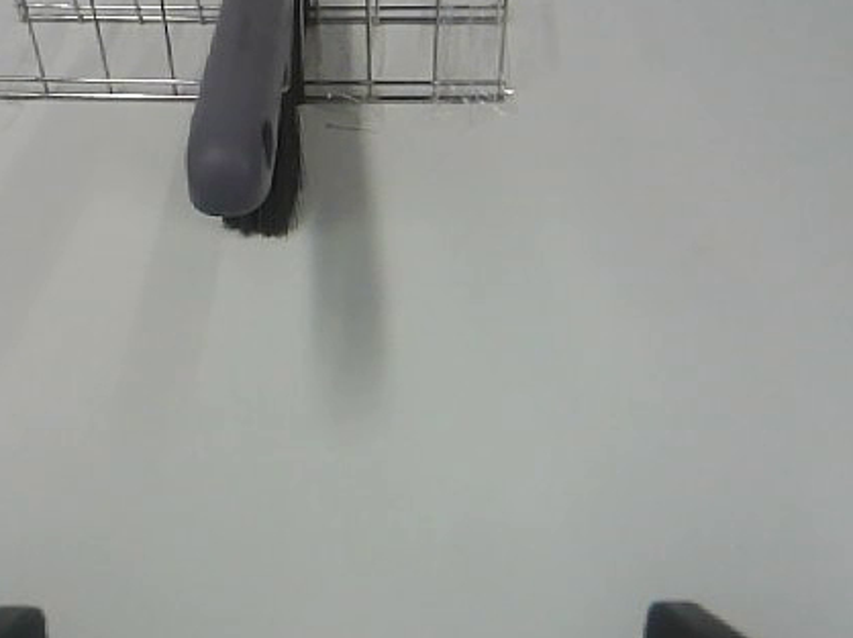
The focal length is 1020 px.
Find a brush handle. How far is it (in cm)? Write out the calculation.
Position in the image: (245, 74)
Edges: (202, 78), (285, 91)
Size in the image = sqrt((285 - 202)^2 + (91 - 78)^2) = 84 px
Real size ≈ 3.1 cm
Depth = focal length * real size / size in the image = 1020 * 3.1 / 84 = 37.6 cm
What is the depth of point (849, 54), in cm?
59.3
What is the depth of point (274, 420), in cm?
43.0
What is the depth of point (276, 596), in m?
0.38
